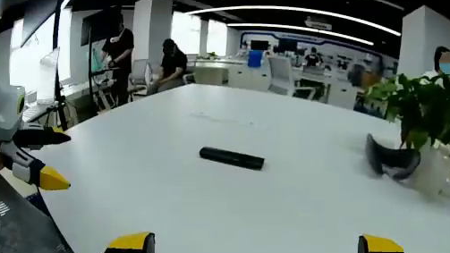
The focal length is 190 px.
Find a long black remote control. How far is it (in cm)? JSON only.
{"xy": [238, 159], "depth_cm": 41.7}
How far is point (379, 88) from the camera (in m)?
0.486
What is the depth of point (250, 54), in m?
3.118
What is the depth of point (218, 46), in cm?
511.9
